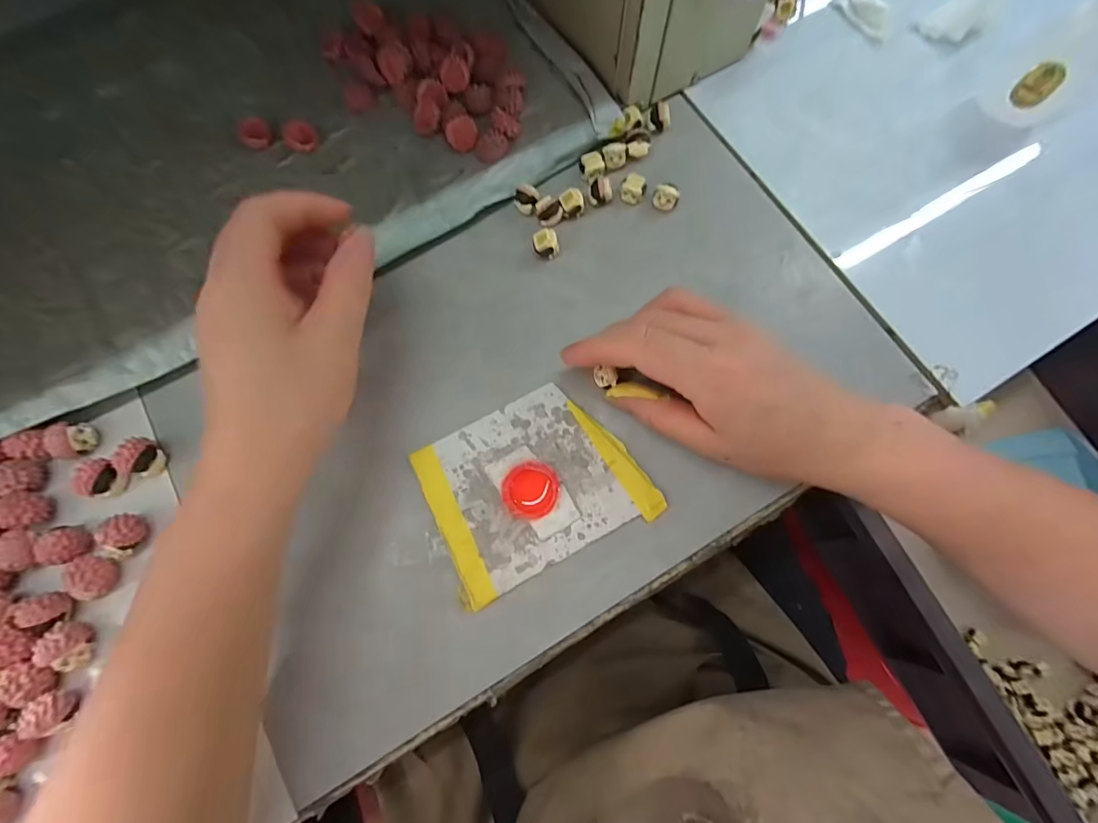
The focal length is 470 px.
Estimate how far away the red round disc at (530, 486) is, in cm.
25.1
